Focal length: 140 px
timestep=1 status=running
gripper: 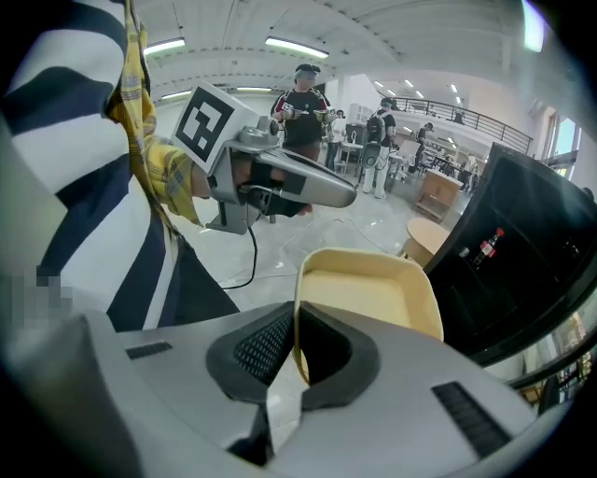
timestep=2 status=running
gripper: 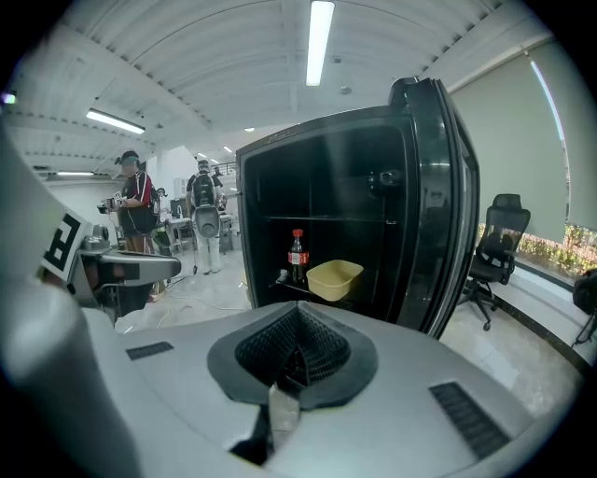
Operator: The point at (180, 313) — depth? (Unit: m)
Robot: About 1.035 metres.
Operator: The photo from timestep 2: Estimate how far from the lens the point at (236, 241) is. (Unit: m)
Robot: About 3.088 metres.
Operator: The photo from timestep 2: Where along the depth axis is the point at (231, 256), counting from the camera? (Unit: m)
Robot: About 2.580 metres.
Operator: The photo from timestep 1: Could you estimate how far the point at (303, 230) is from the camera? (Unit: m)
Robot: About 1.487 metres.
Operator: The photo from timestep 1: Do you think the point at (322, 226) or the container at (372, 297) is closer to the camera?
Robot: The container at (372, 297).
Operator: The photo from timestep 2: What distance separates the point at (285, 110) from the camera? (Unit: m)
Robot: About 2.199 metres.
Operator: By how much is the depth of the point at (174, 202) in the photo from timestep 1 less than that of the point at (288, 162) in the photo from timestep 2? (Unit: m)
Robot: 0.142 metres.
